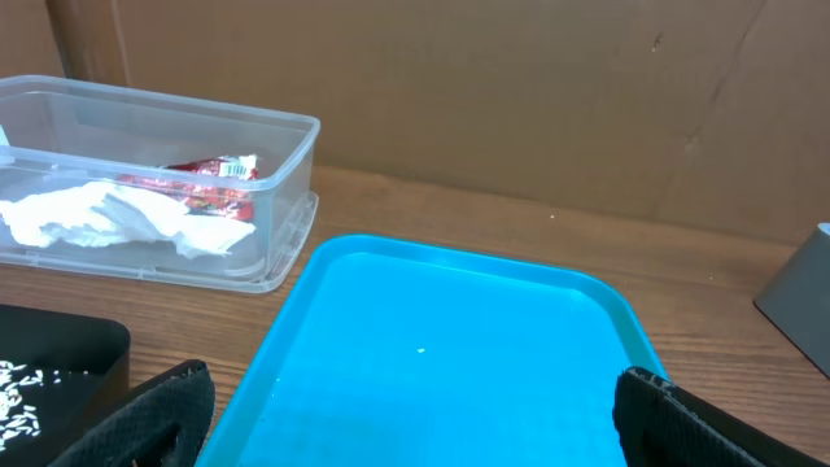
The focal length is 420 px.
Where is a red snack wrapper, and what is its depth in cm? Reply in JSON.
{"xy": [221, 201], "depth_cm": 32.0}
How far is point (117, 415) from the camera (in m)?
0.066
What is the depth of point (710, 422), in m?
0.068
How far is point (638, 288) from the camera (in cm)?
45.8
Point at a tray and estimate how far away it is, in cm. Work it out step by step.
Location: (445, 356)
Edge pixels: (259, 350), (651, 349)
Span in pixels = sqrt((651 - 259)^2 + (350 - 349)^2) = 392 px
Actual span: about 30.8 cm
Depth = focal length * actual span / span in pixels = 420 * 30.8 / 392 = 33.0 cm
